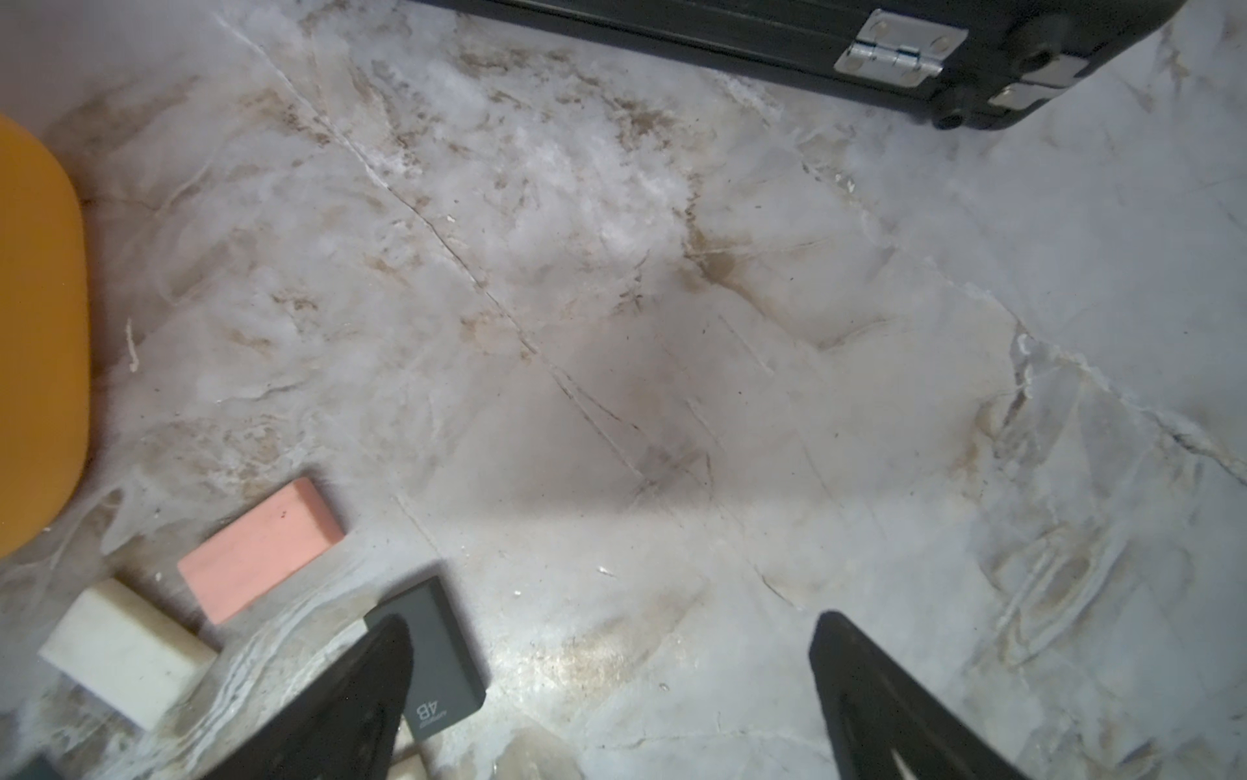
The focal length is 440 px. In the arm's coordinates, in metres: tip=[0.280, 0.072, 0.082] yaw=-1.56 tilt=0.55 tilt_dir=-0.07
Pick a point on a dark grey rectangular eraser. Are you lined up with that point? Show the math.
Dark grey rectangular eraser: pixel (448, 689)
Spot straight below the gripper: (608, 549)
Offset right in the picture ≈ -0.054 m
Offset up in the picture ≈ -0.039 m
Picture right, in the arm's axes = (cos(yaw), sin(yaw)) = (cos(-1.56), sin(-1.56)) = (0.011, -1.000)
Picture up, in the arm's axes = (-sin(yaw), cos(yaw)) = (1.000, 0.011)
Move = offset right × picture right + offset up × picture up = -0.054 × (0.011, -1.000) + (-0.039) × (1.000, 0.011) = (-0.040, 0.054) m
Target = tip + move = (0.280, 0.072) + (-0.040, 0.054) = (0.240, 0.126) m
Length of the move = √((-0.040)² + 0.054²) = 0.067 m
Lined up (within 0.02 m)? 0.067 ≥ 0.02, so no
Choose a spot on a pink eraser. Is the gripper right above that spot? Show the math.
Pink eraser: pixel (270, 543)
Spot straight below the gripper: (608, 549)
Offset right in the picture ≈ -0.115 m
Offset up in the picture ≈ 0.006 m
Picture right, in the arm's axes = (cos(yaw), sin(yaw)) = (cos(-1.56), sin(-1.56)) = (0.011, -1.000)
Picture up, in the arm's axes = (-sin(yaw), cos(yaw)) = (1.000, 0.011)
Move = offset right × picture right + offset up × picture up = -0.115 × (0.011, -1.000) + 0.006 × (1.000, 0.011) = (0.005, 0.115) m
Target = tip + move = (0.280, 0.072) + (0.005, 0.115) = (0.285, 0.187) m
Length of the move = √(0.005² + 0.115²) = 0.115 m
Lined up (within 0.02 m)? 0.115 ≥ 0.02, so no
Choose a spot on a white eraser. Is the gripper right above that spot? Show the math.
White eraser: pixel (132, 656)
Spot straight below the gripper: (608, 549)
Offset right in the picture ≈ -0.155 m
Offset up in the picture ≈ -0.027 m
Picture right, in the arm's axes = (cos(yaw), sin(yaw)) = (cos(-1.56), sin(-1.56)) = (0.011, -1.000)
Picture up, in the arm's axes = (-sin(yaw), cos(yaw)) = (1.000, 0.011)
Move = offset right × picture right + offset up × picture up = -0.155 × (0.011, -1.000) + (-0.027) × (1.000, 0.011) = (-0.029, 0.155) m
Target = tip + move = (0.280, 0.072) + (-0.029, 0.155) = (0.251, 0.227) m
Length of the move = √((-0.029)² + 0.155²) = 0.158 m
Lined up (within 0.02 m)? 0.158 ≥ 0.02, so no
